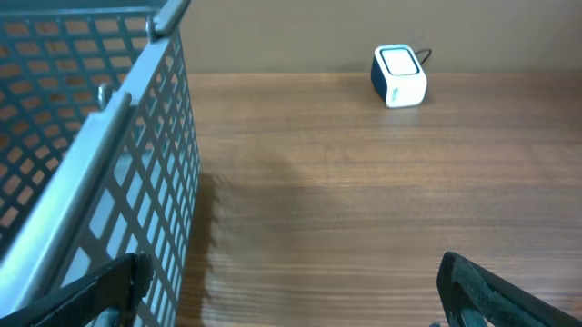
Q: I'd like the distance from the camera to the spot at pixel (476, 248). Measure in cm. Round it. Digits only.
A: 40
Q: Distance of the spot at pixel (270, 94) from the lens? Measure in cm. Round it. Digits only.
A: 68
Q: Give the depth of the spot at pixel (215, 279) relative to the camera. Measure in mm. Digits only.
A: 372
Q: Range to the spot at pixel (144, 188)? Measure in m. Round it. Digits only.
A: 0.21
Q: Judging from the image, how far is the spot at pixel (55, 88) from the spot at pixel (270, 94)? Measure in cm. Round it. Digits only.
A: 40
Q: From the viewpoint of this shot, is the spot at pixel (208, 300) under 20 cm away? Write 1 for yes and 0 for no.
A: 0
